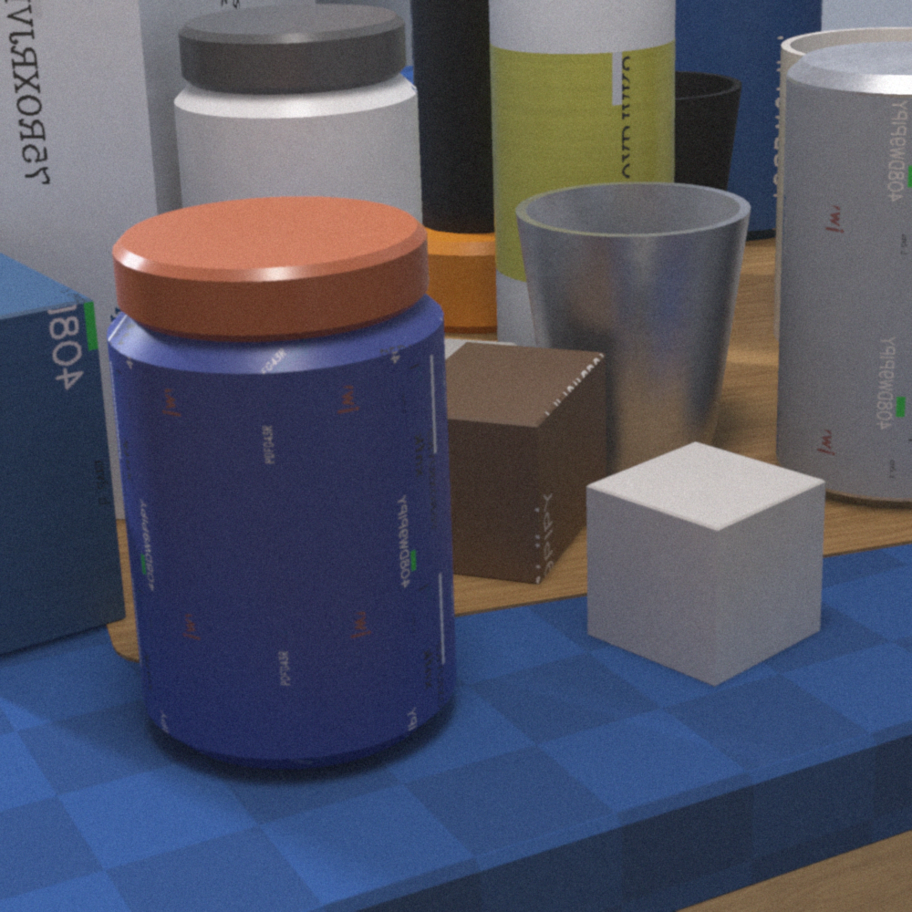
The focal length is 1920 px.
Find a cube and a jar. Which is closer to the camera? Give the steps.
Cube: pixel (705, 560), depth ≈ 43.9 cm
Jar: pixel (285, 477), depth ≈ 38.6 cm
Comparison: 38.6 < 43.9
Answer: jar
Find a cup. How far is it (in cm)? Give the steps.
Position in the image: (639, 301)
Endpoints: (535, 340), (734, 309)
Span in the image = √((734 − 535)² + (340 − 309)²) = 201 px
Real span ≈ 5.9 cm
Distance = focal length × real span ÷ span in the image = 1920 × 5.9 ÷ 201 = 56.4 cm
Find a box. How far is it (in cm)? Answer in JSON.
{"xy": [522, 455], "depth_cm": 49.0}
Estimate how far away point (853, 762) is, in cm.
42.3
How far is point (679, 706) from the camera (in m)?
0.44
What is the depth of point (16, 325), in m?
0.45
